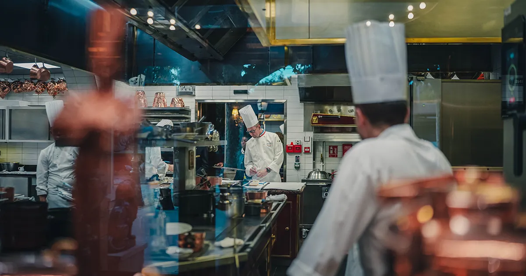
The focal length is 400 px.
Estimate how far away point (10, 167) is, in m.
4.150
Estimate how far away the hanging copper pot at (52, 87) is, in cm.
430.9
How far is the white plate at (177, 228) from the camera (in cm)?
189.9
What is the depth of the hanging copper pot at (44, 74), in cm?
380.1
